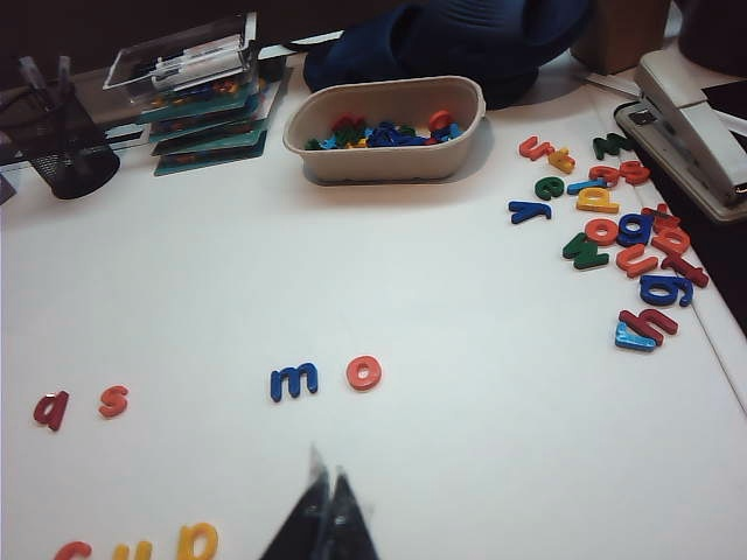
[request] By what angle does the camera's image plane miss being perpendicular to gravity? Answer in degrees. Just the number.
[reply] 43
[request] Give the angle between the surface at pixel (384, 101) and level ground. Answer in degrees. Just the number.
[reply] 82
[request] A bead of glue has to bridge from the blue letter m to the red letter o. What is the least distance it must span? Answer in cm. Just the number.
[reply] 2.2
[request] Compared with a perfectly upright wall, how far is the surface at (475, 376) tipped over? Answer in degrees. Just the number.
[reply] 90
